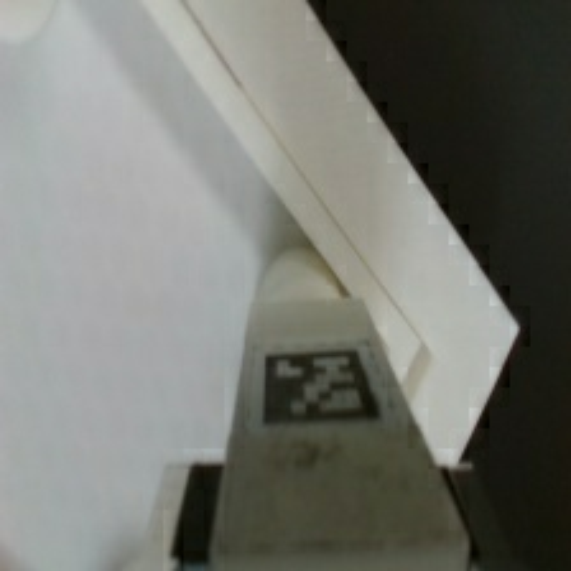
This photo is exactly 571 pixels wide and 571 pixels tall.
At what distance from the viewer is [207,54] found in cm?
10.7

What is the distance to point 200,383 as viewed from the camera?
147mm

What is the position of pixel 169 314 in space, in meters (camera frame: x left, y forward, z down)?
(0.043, 0.143, 0.007)

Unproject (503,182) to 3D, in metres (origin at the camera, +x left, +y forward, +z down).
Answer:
(-0.077, 0.146, -0.020)

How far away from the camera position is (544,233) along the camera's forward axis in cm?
15.0

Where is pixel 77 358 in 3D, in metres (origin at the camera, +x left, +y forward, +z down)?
(0.075, 0.143, 0.015)

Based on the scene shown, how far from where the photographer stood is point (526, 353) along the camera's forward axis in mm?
155

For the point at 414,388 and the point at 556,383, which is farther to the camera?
the point at 556,383

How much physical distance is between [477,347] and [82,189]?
0.429 ft

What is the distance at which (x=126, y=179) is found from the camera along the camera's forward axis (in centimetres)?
13.6

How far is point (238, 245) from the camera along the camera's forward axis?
14.1cm

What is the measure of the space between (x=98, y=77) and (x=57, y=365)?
0.193 ft

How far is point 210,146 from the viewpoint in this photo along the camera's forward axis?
0.446 feet

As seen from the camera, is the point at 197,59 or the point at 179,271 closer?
the point at 197,59

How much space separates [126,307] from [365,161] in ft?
0.286

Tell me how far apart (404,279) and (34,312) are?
0.407 ft

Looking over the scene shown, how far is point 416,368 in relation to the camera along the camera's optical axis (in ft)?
0.405

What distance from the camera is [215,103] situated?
0.357ft

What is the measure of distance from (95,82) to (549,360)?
0.571 ft

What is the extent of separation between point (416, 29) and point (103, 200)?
111 mm
